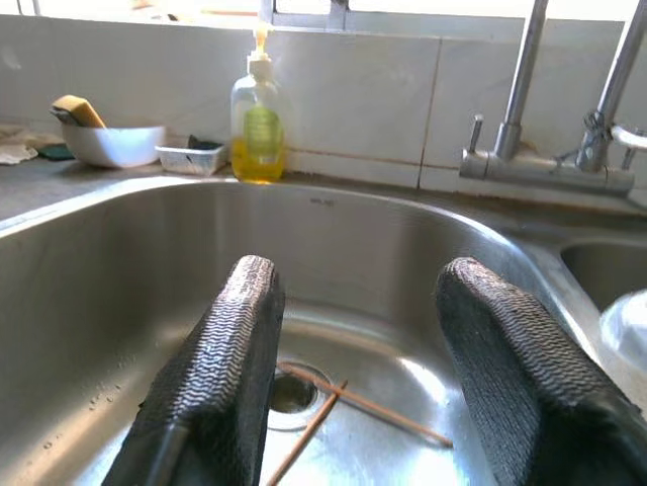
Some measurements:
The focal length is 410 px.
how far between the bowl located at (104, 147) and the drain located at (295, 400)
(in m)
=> 0.389 m.
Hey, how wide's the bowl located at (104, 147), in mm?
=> 52 mm.
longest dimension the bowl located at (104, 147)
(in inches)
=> 4.3 in.
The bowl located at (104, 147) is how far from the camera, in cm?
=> 51.7 cm.
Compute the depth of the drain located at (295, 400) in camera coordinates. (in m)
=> 0.470 m.
